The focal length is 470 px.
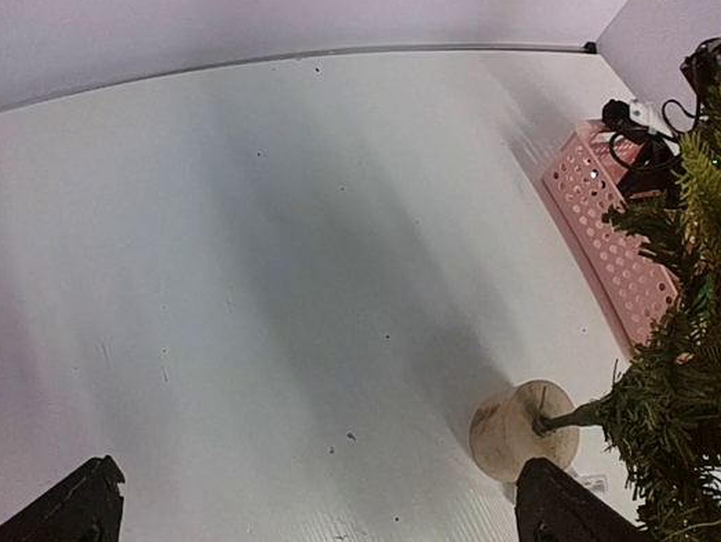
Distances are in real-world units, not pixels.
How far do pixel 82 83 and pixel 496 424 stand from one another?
0.48 m

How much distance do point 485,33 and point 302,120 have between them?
37.6cm

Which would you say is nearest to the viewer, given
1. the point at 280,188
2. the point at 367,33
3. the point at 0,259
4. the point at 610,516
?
the point at 610,516

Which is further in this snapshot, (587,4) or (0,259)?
(587,4)

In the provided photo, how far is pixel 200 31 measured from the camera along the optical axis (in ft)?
1.33

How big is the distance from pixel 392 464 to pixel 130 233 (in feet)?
0.85

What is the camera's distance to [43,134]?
33.5cm

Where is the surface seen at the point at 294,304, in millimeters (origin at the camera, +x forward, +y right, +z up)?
(348, -49, -25)

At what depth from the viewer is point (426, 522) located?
0.31 meters

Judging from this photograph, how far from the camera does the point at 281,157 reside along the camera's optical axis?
40.4cm

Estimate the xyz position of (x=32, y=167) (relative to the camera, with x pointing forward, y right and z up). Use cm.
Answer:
(32.0, -27.4, 8.5)

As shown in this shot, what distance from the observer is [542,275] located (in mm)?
445

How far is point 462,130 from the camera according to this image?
501 mm

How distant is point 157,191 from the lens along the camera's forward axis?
0.35m

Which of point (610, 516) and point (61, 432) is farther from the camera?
point (61, 432)

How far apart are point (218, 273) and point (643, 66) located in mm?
846

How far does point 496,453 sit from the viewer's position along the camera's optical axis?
31.4 cm
